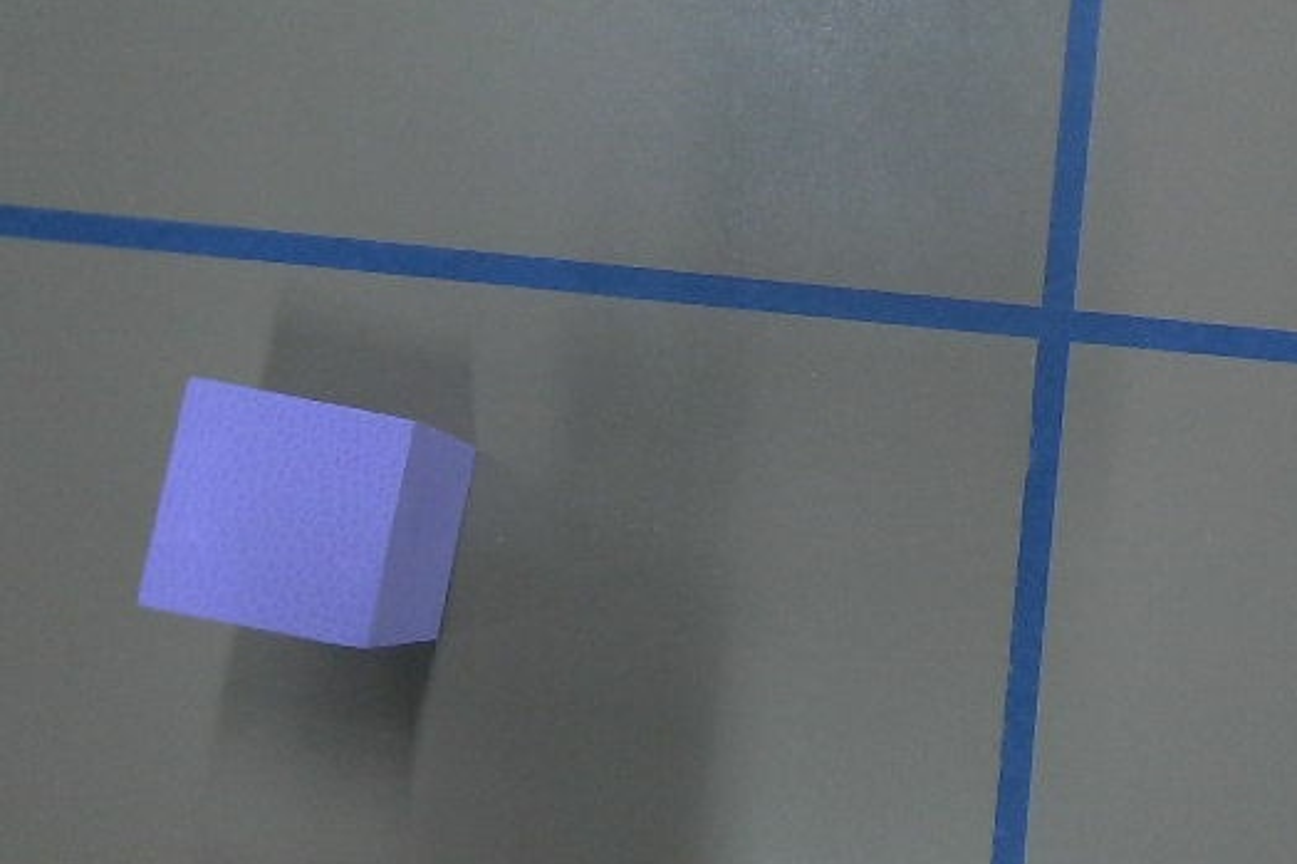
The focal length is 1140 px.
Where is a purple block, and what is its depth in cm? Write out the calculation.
Position in the image: (310, 518)
Endpoints: (163, 490), (454, 548)
Apparent size = sqrt((454 - 163)^2 + (548 - 490)^2) = 297 px
True size: about 7.9 cm
Distance from the camera = focal length * true size / apparent size = 1140 * 7.9 / 297 = 30.3 cm
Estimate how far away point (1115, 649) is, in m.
0.353
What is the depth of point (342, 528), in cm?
29.3
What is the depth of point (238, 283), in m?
0.357
